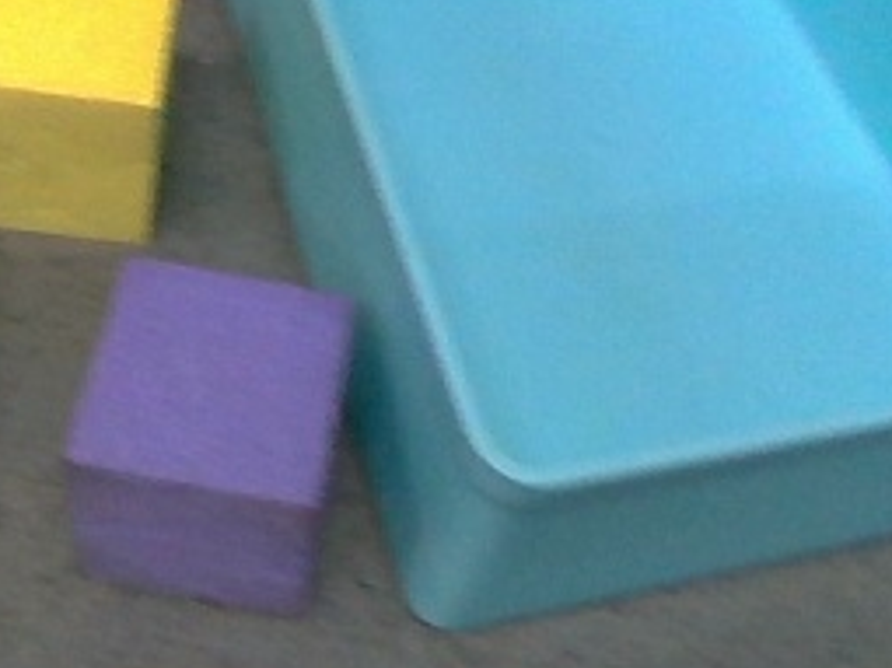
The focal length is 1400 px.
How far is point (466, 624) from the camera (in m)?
0.347
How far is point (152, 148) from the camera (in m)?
0.383
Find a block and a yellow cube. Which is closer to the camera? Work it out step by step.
Block: pixel (201, 442), depth ≈ 30.9 cm
Yellow cube: pixel (54, 64), depth ≈ 37.2 cm
Depths: 30.9 < 37.2
Answer: block
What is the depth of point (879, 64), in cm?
49.6
